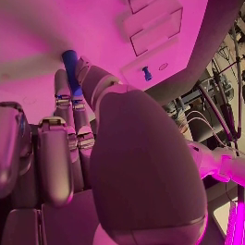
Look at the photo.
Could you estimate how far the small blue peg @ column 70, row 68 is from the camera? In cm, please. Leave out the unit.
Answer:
11.7
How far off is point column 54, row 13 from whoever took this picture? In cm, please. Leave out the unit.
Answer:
7.8
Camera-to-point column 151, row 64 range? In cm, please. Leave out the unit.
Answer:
21.7
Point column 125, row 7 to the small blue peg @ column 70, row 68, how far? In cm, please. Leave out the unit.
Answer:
7.7
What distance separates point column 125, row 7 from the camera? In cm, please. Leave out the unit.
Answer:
10.6
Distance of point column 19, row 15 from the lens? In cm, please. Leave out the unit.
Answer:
6.1
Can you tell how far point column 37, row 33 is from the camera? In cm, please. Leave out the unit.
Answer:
8.4
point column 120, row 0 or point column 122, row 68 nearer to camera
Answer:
point column 120, row 0
